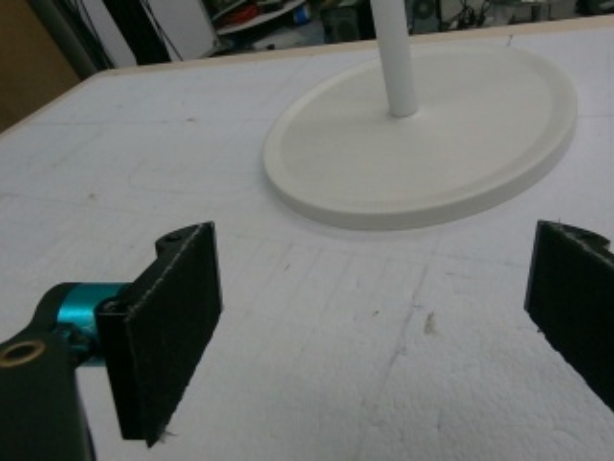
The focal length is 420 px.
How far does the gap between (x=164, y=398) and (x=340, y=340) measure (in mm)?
115

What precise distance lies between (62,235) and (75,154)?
6.04 inches

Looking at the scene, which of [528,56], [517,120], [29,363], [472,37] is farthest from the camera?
[472,37]

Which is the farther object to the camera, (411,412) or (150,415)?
(411,412)

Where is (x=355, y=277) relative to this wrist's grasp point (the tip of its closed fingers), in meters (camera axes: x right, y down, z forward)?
(0.009, 0.017, 0.093)

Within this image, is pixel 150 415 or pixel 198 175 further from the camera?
pixel 198 175

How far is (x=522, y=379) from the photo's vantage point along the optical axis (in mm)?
145

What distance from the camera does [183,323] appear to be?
0.083m

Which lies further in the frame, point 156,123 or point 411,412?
point 156,123

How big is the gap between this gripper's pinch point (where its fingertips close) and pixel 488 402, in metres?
0.080

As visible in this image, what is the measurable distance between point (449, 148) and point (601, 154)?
3.09 inches

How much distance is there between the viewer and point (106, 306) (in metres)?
0.068

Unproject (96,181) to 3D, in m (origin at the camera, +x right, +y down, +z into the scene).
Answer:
(-0.187, -0.044, 0.382)

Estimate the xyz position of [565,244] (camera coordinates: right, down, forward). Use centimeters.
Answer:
(5.5, 0.3, 8.5)

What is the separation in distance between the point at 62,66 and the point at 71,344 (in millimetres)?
1996

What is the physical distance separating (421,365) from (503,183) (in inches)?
4.10

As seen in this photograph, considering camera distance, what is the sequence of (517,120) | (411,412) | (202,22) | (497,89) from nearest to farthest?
(411,412)
(517,120)
(497,89)
(202,22)

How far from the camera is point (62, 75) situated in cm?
170.6

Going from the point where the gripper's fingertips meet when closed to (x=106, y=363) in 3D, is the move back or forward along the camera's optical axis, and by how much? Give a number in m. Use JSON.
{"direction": "back", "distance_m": 0.044}

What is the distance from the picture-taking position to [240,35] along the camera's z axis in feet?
9.980

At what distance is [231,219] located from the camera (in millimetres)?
273

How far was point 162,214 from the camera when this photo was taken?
0.304 metres

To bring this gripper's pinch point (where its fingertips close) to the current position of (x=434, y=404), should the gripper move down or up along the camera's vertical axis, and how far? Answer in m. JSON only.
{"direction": "down", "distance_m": 0.057}

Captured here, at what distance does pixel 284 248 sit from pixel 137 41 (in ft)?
4.984

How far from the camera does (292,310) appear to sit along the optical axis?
0.202 meters

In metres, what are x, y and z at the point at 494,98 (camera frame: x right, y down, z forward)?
(0.121, -0.085, 0.262)

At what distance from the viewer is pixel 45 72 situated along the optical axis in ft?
5.430
